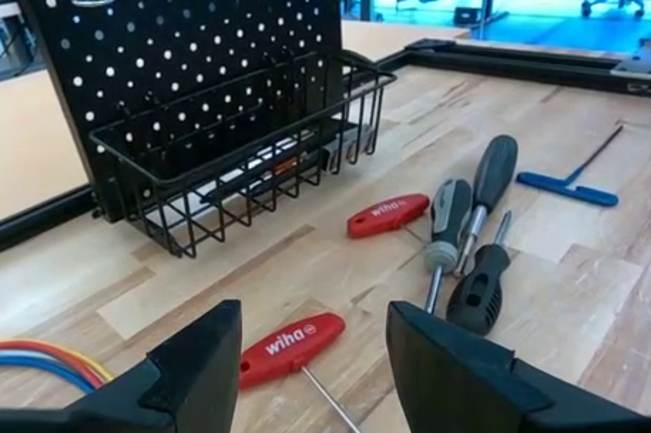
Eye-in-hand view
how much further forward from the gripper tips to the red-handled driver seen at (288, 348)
The remaining forward travel before the fingers are even with the red-handled driver seen at (288, 348) is 0.133 metres.
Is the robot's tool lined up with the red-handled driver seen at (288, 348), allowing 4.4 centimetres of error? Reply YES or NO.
NO
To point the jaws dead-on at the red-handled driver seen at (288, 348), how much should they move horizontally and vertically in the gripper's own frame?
The in-plane displacement from the gripper axis to the red-handled driver seen at (288, 348) amounts to 0.001 metres left and 0.093 metres down.
